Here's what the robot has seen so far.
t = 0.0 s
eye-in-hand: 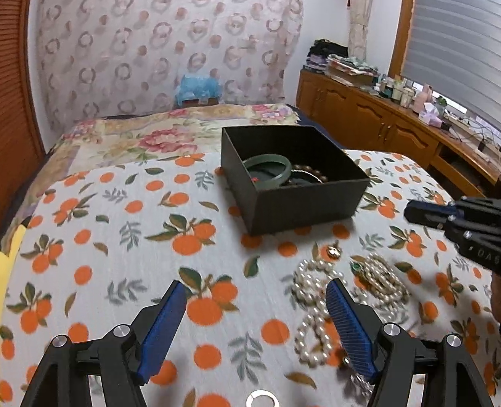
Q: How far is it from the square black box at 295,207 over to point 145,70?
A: It's about 1.991 m.
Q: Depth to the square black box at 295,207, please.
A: 0.210 m from the camera.
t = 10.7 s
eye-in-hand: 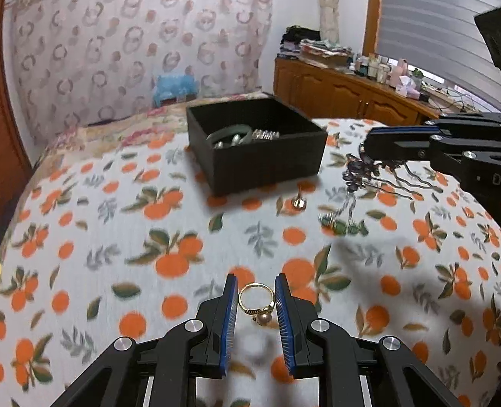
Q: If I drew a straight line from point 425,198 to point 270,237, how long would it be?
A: They're about 0.233 m apart.
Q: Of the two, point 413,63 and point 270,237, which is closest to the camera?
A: Point 270,237 is closest.
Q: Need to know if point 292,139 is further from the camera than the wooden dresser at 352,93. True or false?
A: False
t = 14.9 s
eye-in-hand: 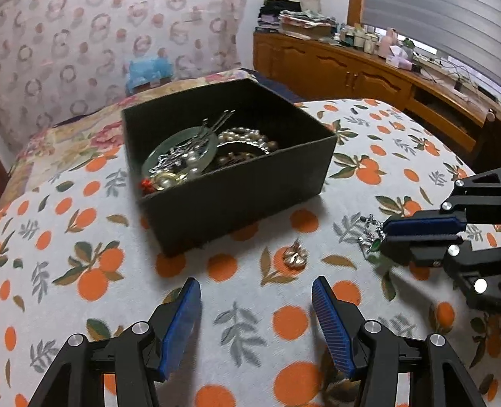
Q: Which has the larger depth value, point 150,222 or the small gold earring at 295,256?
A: The small gold earring at 295,256 lies farther out.
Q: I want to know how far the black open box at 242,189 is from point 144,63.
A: Looks like 1.980 m.
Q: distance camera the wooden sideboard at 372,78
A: 1.087 m, roughly.
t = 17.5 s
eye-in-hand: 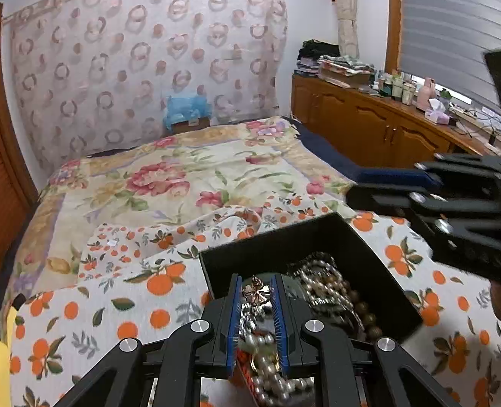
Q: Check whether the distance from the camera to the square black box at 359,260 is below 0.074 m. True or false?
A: False
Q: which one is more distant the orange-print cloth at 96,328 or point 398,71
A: The farther one is point 398,71.
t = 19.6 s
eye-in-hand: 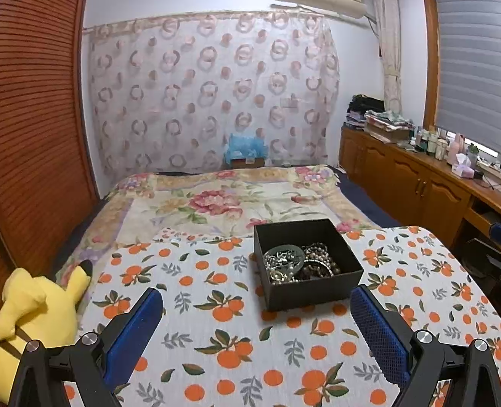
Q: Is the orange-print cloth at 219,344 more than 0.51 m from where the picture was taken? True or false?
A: False
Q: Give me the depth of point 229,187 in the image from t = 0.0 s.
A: It's 0.276 m away.
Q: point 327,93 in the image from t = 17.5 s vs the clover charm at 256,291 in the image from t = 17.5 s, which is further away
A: Looks like point 327,93 in the image from t = 17.5 s.
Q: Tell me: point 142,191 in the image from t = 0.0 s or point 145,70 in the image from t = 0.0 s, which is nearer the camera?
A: That's point 142,191 in the image from t = 0.0 s.
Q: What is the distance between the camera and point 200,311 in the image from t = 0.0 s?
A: Estimated at 0.160 m.
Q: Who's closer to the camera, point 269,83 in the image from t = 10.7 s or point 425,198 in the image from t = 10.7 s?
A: Point 425,198 in the image from t = 10.7 s is in front.
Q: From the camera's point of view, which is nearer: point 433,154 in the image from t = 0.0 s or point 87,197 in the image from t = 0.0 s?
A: That would be point 87,197 in the image from t = 0.0 s.
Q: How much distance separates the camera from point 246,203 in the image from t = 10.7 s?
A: Depth: 0.229 m.
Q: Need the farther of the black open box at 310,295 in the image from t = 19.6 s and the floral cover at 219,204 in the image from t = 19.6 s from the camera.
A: My answer is the floral cover.
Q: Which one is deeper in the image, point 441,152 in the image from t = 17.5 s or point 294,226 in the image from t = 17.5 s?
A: The farther one is point 441,152 in the image from t = 17.5 s.
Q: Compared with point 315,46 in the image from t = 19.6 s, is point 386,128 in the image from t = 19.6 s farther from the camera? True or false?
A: False
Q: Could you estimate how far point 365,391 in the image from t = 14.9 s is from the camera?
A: I'd say 0.043 m.
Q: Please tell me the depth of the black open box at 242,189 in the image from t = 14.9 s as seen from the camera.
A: That's 0.132 m.
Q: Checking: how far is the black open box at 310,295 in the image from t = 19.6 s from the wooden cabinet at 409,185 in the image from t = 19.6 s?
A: I get 1.529 m.
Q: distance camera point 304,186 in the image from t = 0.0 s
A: Depth: 0.195 m.
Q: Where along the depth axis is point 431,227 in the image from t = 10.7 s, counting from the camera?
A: I'd estimate 0.215 m.
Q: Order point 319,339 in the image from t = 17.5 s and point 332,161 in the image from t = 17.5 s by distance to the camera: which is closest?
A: Should be point 319,339 in the image from t = 17.5 s.
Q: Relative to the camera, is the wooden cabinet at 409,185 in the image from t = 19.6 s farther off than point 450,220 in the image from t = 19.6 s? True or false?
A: True
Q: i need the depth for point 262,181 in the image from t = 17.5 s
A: Maybe 0.864 m.
